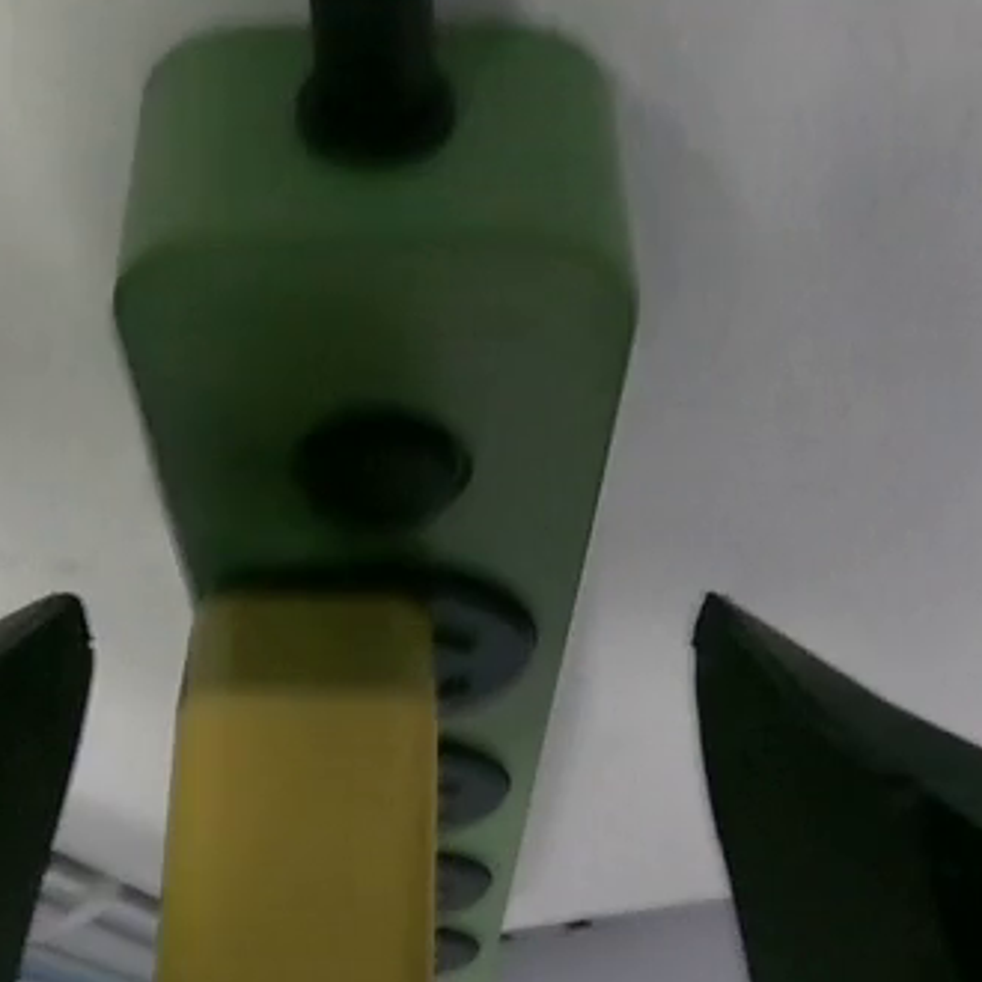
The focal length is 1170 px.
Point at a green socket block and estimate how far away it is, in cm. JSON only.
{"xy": [299, 287], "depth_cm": 10.2}
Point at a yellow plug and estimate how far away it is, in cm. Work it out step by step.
Location: (299, 852)
Opposite edges: (167, 843), (432, 848)
Size in pixels = sqrt((432 - 167)^2 + (848 - 843)^2) = 265 px
Physical size: about 2.6 cm
Depth = focal length * physical size / size in pixels = 1170 * 2.6 / 265 = 11.5 cm
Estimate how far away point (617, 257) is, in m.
0.104
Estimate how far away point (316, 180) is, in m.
0.100
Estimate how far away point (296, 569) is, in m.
0.132
